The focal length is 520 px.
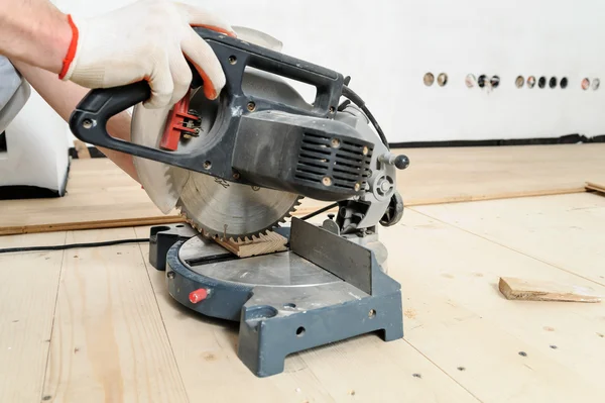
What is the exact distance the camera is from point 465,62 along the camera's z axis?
3.62 meters

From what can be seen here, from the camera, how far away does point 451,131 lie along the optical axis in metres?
3.69

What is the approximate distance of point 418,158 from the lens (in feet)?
10.2

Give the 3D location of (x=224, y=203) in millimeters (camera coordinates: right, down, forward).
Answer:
(-152, 4, 1005)

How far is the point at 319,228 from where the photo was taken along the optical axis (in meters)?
1.03

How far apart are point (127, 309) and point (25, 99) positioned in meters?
0.59

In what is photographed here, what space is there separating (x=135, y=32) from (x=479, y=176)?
2.07m

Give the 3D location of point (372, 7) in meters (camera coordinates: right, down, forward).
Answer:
(0.44, -1.21, 3.23)

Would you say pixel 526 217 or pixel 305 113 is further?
pixel 526 217

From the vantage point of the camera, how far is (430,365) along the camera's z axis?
0.84 metres

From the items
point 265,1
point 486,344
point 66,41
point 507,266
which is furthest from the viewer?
point 265,1

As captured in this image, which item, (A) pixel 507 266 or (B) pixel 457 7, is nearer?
(A) pixel 507 266

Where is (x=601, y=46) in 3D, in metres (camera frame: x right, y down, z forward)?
(2.39, -1.23, 4.13)

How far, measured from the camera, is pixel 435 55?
3504mm

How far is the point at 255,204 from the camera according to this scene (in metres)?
1.03

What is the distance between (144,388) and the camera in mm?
750

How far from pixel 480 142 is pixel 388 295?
3192mm

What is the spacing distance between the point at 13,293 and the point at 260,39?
72 cm

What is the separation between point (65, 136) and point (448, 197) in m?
1.79

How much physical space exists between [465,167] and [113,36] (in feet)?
7.65

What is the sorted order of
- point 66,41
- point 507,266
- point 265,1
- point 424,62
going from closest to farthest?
point 66,41, point 507,266, point 265,1, point 424,62

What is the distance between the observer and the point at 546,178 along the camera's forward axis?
2.50 metres

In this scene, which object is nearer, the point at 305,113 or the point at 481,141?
the point at 305,113
